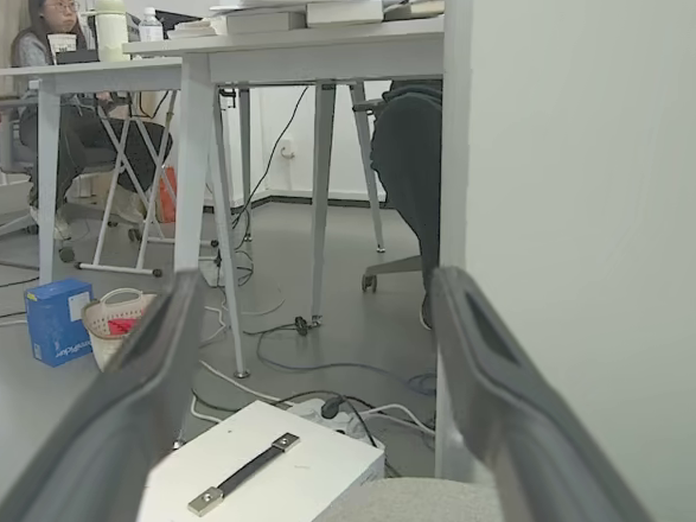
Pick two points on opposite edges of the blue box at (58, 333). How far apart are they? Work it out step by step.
Actual size ≈ 22.6 cm
Edge pixels: (58, 280), (58, 364)
Apparent size = 364 - 280 = 84 px
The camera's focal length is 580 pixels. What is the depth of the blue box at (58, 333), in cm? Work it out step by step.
Distance = focal length × actual size / apparent size = 580 × 22.6 / 84 = 156.0 cm
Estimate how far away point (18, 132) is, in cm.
221.6
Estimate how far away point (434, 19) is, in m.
0.709
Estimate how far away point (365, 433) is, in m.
1.090
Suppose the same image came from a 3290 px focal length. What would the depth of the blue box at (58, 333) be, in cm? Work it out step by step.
Distance = focal length × actual size / apparent size = 3290 × 22.6 / 84 = 885.2 cm
